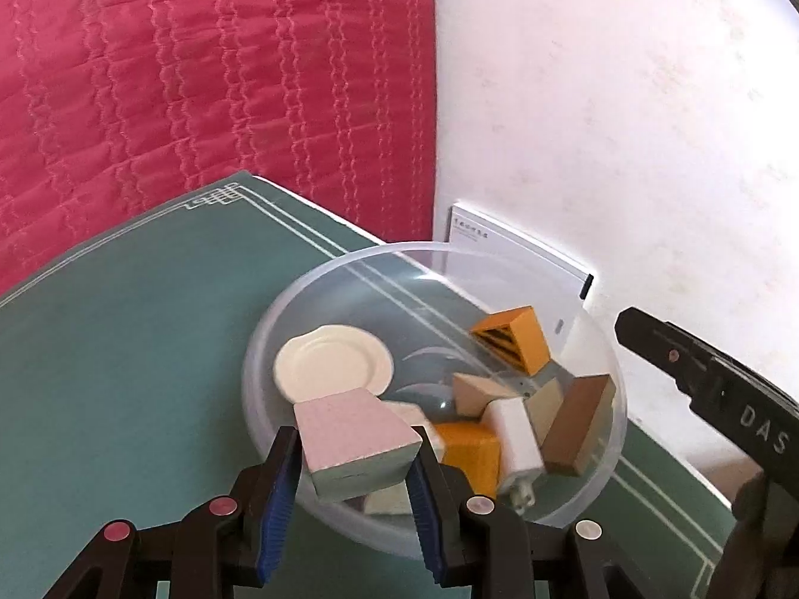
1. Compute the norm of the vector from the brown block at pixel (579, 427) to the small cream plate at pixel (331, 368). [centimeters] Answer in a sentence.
Between the brown block at pixel (579, 427) and the small cream plate, the distance is 14.1 cm.
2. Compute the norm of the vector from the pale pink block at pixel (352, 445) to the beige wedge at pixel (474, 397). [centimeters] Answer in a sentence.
Between the pale pink block at pixel (352, 445) and the beige wedge, the distance is 11.2 cm.
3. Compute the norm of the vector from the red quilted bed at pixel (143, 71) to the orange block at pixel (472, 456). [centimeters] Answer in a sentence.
Between the red quilted bed and the orange block at pixel (472, 456), the distance is 59.3 cm.
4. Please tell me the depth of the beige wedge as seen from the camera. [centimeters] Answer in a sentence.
The distance from the camera to the beige wedge comes out to 19.0 cm.
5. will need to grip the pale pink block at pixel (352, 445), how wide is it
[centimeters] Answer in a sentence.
A grasp on the pale pink block at pixel (352, 445) requires a jaw opening of about 3.2 cm.
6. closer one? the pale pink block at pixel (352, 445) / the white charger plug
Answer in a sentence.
Of the pale pink block at pixel (352, 445) and the white charger plug, the camera is closer to the pale pink block.
